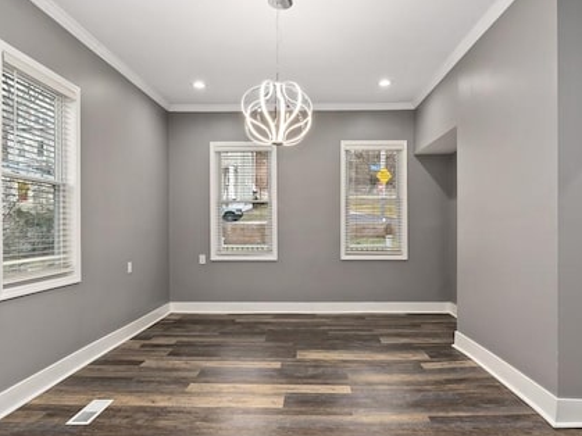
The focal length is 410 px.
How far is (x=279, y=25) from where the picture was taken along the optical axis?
340 cm

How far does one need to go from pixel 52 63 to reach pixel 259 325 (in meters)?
3.32

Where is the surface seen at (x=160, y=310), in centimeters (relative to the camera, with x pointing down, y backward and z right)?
(121, -533, -170)

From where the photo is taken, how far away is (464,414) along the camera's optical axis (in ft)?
8.20

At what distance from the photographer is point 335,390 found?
2920 mm

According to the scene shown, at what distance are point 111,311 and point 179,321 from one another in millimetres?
1230

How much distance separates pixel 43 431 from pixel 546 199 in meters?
3.29

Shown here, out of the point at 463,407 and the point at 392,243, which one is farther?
the point at 392,243

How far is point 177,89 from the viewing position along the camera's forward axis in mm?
5056

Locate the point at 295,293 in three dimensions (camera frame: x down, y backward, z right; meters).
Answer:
(1.06, -5.64, 0.06)

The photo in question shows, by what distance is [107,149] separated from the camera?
4.02 meters

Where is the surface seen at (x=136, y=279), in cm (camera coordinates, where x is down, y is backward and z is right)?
(71, -465, -174)

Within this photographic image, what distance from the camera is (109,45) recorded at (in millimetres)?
3825

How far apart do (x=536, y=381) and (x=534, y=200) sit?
45.8 inches

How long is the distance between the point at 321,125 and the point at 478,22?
2595 mm

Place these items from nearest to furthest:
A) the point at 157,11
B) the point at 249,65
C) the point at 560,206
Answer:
the point at 560,206 < the point at 157,11 < the point at 249,65

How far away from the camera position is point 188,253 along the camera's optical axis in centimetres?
570

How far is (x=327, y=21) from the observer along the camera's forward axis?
3.35 meters

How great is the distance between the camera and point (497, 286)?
3093 mm

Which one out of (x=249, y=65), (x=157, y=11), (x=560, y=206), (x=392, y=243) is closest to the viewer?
(x=560, y=206)

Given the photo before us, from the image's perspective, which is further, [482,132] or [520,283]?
[482,132]

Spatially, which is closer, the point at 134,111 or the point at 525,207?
the point at 525,207

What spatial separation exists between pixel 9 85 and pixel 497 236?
3604 mm
